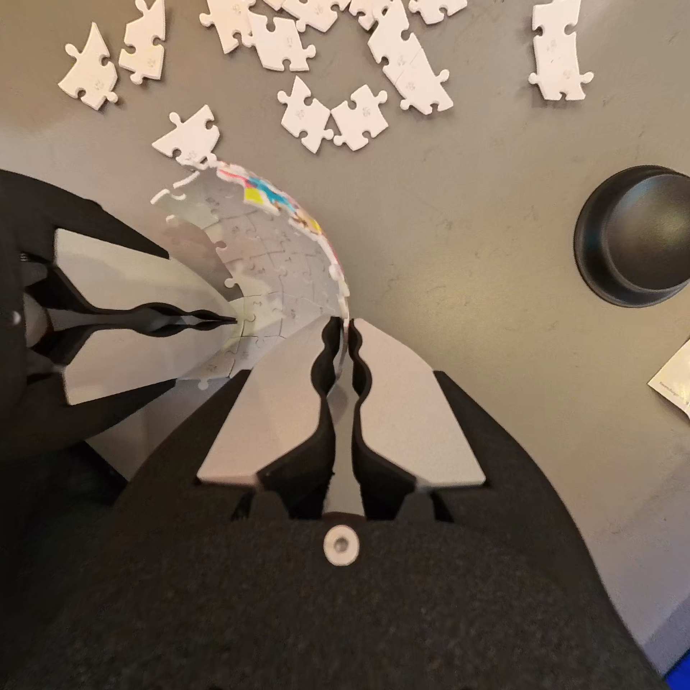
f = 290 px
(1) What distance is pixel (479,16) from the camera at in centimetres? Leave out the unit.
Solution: 17.7
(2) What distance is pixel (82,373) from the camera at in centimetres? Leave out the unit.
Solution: 10.5
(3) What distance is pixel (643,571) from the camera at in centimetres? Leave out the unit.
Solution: 22.1
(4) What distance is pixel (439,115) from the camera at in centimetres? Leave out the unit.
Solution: 18.3
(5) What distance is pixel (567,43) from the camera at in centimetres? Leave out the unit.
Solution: 17.8
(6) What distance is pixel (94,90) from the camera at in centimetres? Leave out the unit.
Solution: 17.1
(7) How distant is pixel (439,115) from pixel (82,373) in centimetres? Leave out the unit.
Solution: 23.2
